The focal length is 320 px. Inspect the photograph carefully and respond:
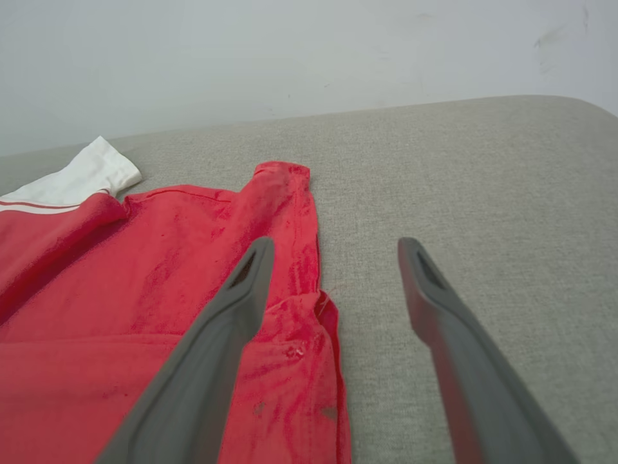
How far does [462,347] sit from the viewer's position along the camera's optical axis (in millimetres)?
68

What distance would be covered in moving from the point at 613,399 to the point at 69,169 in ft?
1.677

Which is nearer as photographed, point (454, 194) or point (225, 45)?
point (454, 194)

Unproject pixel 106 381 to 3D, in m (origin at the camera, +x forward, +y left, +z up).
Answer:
(0.183, 0.114, -0.084)

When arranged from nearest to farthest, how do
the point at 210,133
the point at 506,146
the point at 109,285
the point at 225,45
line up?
the point at 109,285, the point at 506,146, the point at 210,133, the point at 225,45

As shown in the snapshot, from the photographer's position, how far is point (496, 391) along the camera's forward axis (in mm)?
59

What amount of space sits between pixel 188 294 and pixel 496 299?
19.8 centimetres

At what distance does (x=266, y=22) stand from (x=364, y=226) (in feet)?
1.402

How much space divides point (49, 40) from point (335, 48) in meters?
0.482

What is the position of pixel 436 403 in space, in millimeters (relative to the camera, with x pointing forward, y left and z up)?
(155, -64, -87)

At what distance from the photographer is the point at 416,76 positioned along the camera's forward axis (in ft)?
1.726

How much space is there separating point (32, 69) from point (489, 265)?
2.571 ft

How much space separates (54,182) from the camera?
363mm

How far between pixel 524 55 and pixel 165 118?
2.119 feet

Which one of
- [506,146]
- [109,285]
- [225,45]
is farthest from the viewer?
[225,45]

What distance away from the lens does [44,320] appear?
22.5 centimetres

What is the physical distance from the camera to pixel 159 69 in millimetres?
557

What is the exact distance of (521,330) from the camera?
0.170 meters

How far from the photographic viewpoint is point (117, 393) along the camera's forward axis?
0.586 ft

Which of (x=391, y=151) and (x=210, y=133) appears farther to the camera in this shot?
(x=210, y=133)

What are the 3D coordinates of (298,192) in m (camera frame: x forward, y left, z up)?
(0.270, 0.009, 0.034)

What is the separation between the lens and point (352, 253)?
0.223 m

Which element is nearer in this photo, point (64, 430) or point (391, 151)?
point (64, 430)
